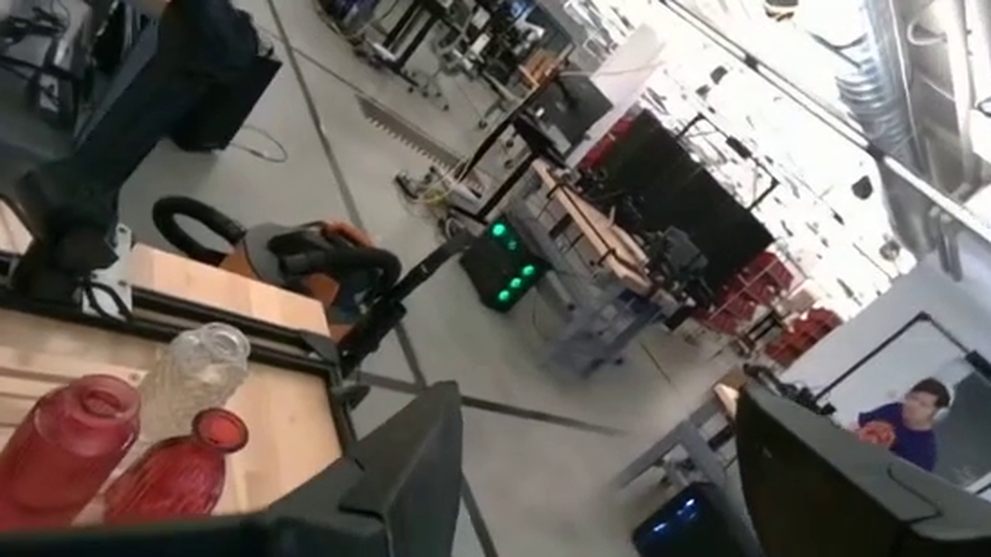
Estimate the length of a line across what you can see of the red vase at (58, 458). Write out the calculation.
Actual size ≈ 5.2 cm
Endpoints: (18, 429), (97, 488)
Size in pixels = sqrt((97 - 18)^2 + (488 - 429)^2) = 99 px
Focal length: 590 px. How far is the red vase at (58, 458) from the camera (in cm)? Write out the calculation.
Distance = focal length * actual size / size in pixels = 590 * 5.2 / 99 = 31.0 cm
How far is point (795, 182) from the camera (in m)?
4.085
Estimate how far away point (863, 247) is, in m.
3.861
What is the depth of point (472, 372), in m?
3.000
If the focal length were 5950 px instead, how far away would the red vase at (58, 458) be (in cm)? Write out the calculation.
Distance = focal length * actual size / size in pixels = 5950 * 5.2 / 99 = 312.5 cm
